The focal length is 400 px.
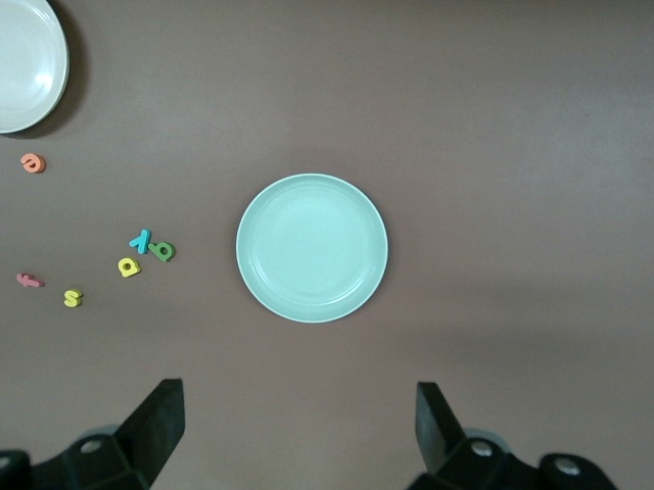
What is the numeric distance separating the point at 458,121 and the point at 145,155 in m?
0.42

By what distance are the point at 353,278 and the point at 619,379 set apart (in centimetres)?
40.3

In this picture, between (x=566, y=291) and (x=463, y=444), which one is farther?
(x=566, y=291)

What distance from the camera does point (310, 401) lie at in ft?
1.90

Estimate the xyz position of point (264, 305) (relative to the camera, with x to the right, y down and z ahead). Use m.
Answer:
(-0.092, 0.083, 0.557)

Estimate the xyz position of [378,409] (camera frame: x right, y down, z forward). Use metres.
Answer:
(0.071, 0.238, 0.575)

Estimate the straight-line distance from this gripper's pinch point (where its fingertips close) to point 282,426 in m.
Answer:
0.47

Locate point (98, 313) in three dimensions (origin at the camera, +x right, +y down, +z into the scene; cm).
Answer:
(-33.7, 9.8, 57.3)

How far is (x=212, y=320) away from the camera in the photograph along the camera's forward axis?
566 mm

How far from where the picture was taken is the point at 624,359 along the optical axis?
1.791 feet

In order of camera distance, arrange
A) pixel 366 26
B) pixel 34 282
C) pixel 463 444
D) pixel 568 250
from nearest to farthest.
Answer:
pixel 463 444, pixel 366 26, pixel 568 250, pixel 34 282

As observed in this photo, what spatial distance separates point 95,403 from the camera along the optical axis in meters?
0.60

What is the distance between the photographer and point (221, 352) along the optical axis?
0.57m

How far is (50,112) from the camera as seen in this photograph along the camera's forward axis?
1.736 ft

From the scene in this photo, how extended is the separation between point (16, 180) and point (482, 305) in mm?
671

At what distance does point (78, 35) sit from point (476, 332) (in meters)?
0.67

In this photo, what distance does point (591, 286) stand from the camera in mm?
532

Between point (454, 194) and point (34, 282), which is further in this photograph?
point (34, 282)

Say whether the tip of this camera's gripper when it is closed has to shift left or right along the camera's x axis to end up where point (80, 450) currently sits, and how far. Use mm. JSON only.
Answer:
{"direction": "left", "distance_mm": 55}

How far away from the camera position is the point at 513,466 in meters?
0.10

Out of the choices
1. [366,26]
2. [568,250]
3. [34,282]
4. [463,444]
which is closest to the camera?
[463,444]

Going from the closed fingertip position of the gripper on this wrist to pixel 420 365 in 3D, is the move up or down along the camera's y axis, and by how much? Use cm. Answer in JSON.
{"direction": "down", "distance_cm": 11.0}

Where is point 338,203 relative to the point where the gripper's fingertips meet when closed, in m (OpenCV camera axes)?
(0.023, -0.117, 0.361)

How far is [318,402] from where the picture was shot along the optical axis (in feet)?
1.90

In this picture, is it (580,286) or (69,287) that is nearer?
(580,286)

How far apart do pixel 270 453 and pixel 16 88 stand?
621mm

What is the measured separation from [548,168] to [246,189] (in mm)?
398
